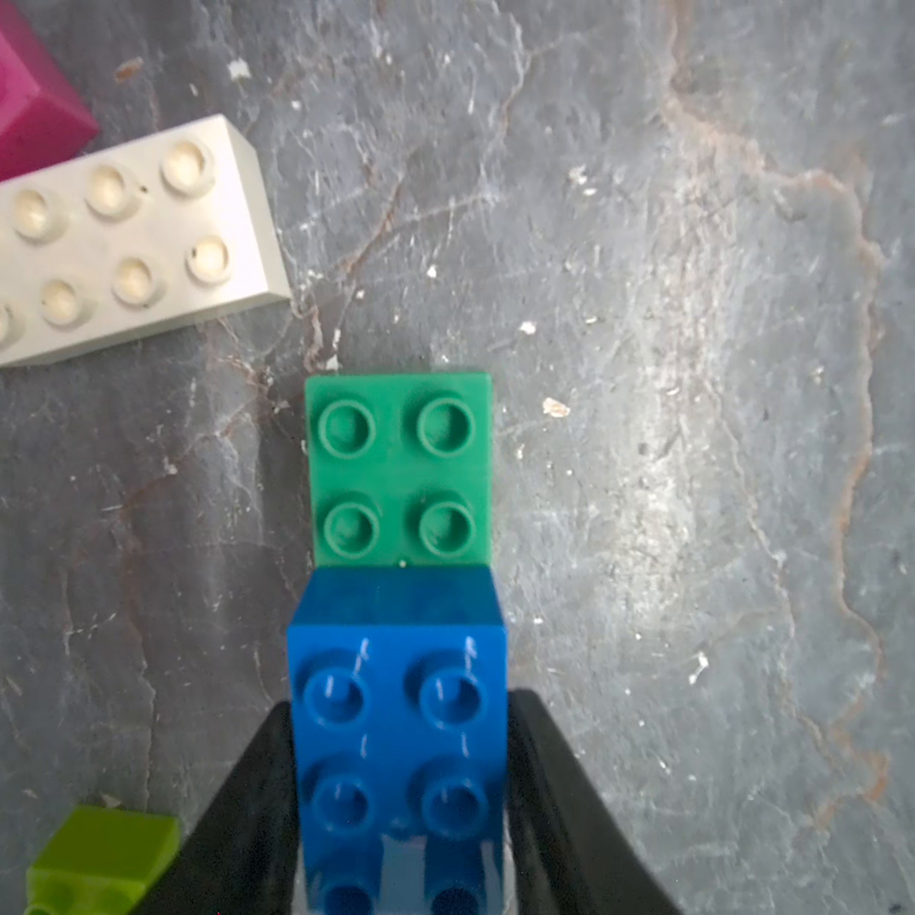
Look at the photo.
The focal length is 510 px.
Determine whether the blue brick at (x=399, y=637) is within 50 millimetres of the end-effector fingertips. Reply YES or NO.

YES

